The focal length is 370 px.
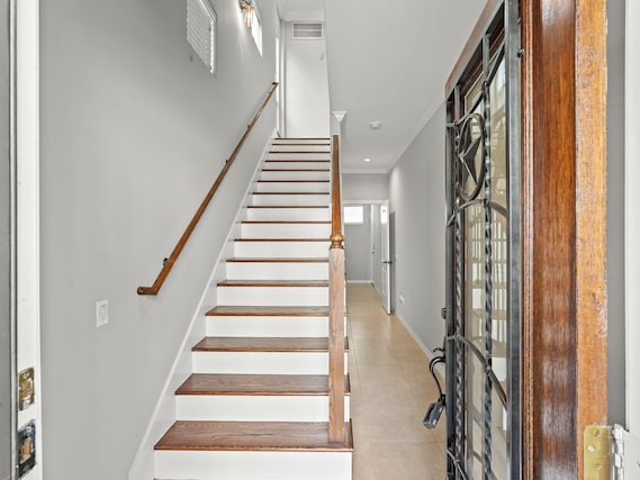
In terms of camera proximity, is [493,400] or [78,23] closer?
[493,400]

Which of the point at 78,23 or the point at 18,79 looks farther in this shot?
the point at 78,23

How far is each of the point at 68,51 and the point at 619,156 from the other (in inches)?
65.5

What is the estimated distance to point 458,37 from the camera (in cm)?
257

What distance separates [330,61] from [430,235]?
2.11 meters

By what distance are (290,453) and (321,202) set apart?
251 cm

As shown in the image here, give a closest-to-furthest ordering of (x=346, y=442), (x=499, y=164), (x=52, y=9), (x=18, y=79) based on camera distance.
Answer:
(x=18, y=79) < (x=499, y=164) < (x=52, y=9) < (x=346, y=442)

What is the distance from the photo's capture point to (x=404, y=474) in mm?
2131

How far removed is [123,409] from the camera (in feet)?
5.52

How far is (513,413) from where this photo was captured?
703 mm

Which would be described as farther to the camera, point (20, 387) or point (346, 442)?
point (346, 442)

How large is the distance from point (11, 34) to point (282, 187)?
11.8 feet

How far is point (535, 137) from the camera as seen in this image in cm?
62

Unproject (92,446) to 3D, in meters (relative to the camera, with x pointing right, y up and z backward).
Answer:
(-0.88, -0.81, -1.48)

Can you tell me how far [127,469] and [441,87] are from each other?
3.61 m

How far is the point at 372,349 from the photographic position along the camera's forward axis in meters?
4.47

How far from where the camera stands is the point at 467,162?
1188 mm

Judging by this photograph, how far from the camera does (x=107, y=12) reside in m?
1.58

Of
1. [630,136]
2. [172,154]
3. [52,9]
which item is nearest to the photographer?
[630,136]

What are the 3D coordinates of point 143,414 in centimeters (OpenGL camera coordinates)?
(-86, -85, -184)

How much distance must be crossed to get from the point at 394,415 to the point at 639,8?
2.88 metres

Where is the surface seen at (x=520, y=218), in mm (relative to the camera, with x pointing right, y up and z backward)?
(377, 40, -681)

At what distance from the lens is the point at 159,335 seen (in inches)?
79.4
